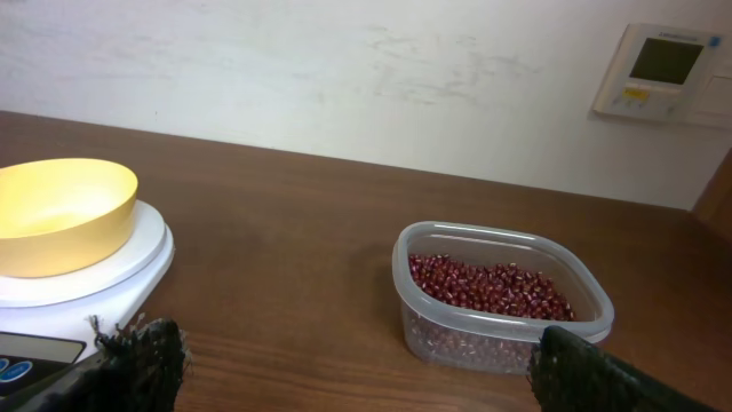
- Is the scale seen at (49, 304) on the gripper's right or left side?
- Left
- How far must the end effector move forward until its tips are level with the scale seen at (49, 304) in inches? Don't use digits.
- Five inches
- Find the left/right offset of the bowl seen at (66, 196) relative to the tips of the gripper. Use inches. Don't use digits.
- Ten inches left
